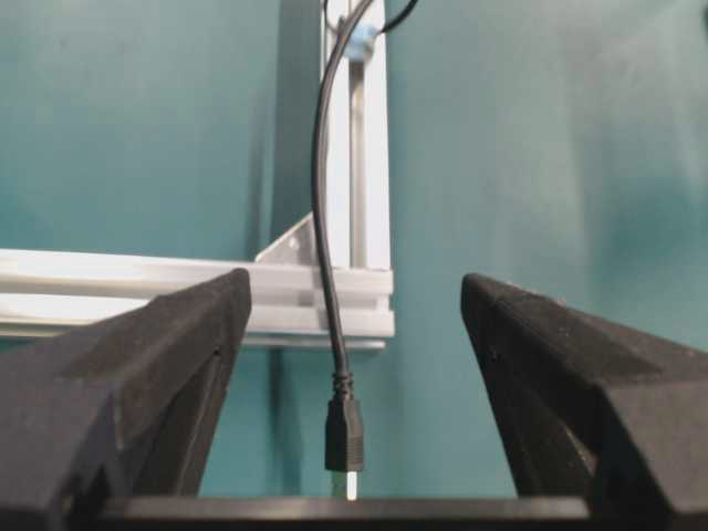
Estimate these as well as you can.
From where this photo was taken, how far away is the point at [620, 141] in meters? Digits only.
0.392
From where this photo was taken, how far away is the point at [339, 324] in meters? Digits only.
0.293
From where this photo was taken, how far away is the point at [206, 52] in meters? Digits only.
0.362
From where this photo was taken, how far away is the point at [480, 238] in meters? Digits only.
0.354
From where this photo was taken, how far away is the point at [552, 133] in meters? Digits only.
0.386
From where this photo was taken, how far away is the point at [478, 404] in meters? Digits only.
0.321
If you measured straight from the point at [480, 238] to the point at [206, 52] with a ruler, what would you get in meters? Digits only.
0.170
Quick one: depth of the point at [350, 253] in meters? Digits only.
0.316
